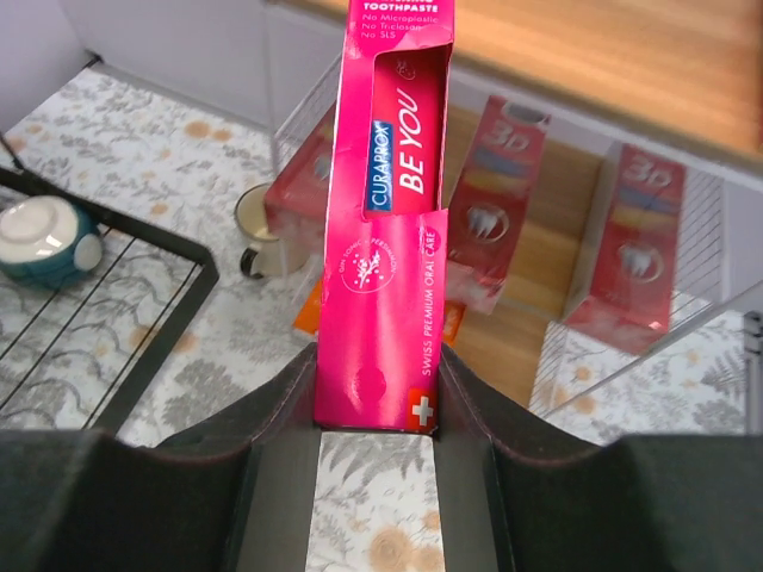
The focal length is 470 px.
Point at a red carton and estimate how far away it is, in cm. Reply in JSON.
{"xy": [621, 291], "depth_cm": 30.5}
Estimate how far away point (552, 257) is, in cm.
36.8
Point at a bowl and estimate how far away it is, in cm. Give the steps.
Pixel: (51, 249)
Edge pixels: (51, 196), (51, 288)
Span in pixels = 288 − 196 = 92 px
Physical span ≈ 10.9 cm
Distance = focal length × physical span ÷ span in pixels = 470 × 10.9 ÷ 92 = 55.7 cm
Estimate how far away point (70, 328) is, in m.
0.550
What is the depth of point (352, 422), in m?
0.119
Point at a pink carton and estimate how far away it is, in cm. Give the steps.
Pixel: (383, 300)
Edge pixels: (328, 209), (446, 217)
Span in pixels = √((446 − 328)² + (217 − 209)²) = 118 px
Physical span ≈ 3.4 cm
Distance = focal length × physical span ÷ span in pixels = 470 × 3.4 ÷ 118 = 13.5 cm
